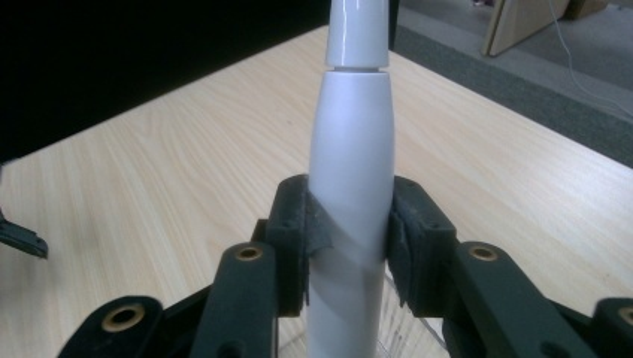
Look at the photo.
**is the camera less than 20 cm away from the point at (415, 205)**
yes

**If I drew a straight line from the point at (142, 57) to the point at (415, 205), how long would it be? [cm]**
around 59.0 cm

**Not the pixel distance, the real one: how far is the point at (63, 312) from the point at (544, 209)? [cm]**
around 42.5 cm

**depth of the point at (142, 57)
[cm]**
around 53.5 cm

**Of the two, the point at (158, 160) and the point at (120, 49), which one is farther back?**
the point at (120, 49)

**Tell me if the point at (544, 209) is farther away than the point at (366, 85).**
yes

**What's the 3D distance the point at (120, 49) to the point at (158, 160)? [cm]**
around 25.6 cm

